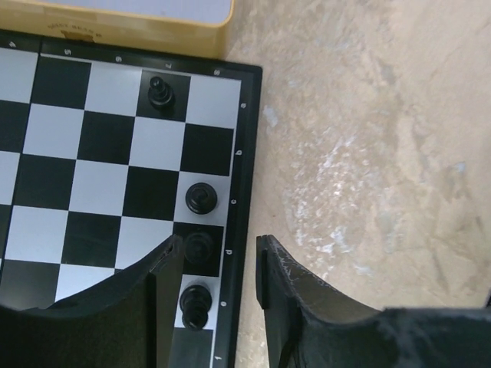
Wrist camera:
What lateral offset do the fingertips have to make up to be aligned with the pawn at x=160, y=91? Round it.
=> 4 cm to the left
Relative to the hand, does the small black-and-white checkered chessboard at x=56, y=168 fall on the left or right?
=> Left
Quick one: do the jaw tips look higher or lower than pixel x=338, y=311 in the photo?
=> Higher
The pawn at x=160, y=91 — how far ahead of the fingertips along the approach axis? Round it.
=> About 9 cm
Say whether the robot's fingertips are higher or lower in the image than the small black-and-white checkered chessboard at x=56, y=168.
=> Lower
